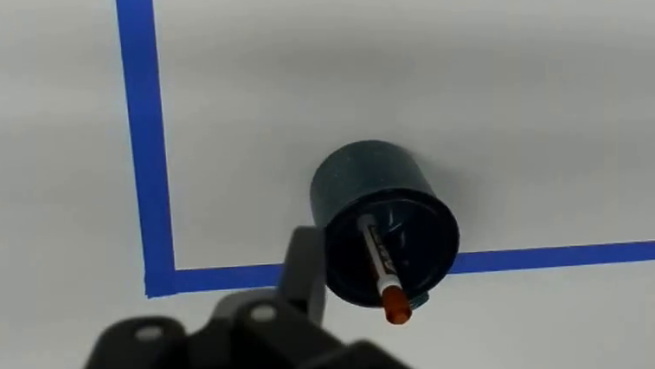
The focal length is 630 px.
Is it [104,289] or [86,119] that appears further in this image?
[104,289]

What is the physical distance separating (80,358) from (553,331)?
0.46 metres

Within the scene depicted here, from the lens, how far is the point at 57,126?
1.545 feet

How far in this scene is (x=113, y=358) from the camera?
0.10 m

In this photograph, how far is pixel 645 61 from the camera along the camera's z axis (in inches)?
20.13

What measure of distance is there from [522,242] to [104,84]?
1.259 ft

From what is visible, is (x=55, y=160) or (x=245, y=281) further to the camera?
(x=245, y=281)

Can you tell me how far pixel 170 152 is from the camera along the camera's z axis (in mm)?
494

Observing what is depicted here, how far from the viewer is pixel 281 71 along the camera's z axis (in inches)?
18.64

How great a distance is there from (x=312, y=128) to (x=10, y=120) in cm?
21.4

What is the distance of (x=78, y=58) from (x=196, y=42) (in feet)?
0.26

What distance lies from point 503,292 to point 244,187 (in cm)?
27.8

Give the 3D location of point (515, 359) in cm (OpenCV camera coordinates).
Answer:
(20.0, 18.7, 66.5)

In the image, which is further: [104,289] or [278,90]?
[104,289]

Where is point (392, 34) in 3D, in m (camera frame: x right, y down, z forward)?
(0.049, -0.112, 0.470)

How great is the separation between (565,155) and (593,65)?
8.2cm

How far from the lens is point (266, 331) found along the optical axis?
0.11 meters

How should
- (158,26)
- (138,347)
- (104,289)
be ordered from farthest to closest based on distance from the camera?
(104,289), (158,26), (138,347)

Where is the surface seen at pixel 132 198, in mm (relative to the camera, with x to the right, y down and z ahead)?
(-151, 11, 508)

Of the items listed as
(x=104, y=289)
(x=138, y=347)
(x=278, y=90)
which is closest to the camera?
(x=138, y=347)

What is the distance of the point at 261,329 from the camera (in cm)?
11.1

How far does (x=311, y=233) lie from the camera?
153mm

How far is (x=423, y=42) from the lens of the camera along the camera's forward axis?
0.48 m
